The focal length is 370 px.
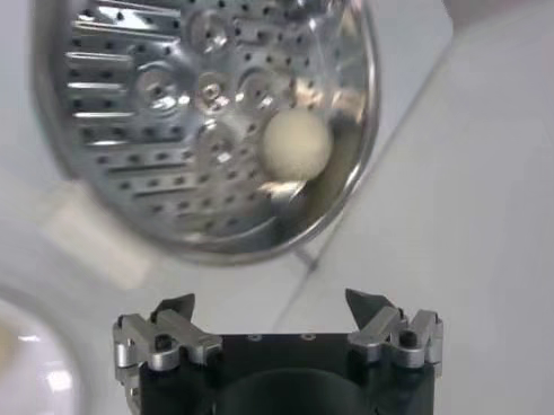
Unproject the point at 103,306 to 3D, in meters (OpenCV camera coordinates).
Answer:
(-0.219, 0.124, 0.451)

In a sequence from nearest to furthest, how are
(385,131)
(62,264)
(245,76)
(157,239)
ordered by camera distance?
(157,239), (245,76), (62,264), (385,131)

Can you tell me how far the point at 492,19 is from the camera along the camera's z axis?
792mm

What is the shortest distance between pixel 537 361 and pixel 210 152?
37.0 centimetres

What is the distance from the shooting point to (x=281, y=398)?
0.13 metres

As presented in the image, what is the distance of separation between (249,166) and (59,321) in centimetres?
29.6

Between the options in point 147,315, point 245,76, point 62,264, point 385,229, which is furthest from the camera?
point 385,229

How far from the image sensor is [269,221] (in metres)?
0.40

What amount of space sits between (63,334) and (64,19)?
34.9 centimetres

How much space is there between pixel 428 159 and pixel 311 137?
1.114 feet

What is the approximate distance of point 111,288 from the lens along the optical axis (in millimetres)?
455

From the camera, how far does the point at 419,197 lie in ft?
1.93

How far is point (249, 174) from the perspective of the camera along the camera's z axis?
1.258 feet

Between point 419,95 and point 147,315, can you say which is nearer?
point 147,315

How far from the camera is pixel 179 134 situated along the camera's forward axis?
34.1cm

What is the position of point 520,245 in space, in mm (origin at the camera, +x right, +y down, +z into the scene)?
(285, 44, 448)

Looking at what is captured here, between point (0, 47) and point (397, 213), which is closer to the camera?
point (0, 47)

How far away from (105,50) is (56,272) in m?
0.27

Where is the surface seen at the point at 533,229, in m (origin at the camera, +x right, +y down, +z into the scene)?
(0.301, 0.026, 0.452)

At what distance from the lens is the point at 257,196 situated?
39.1cm

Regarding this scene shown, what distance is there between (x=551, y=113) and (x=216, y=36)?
497 mm

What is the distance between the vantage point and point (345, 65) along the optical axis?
38.1 centimetres

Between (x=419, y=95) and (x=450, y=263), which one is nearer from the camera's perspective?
(x=450, y=263)
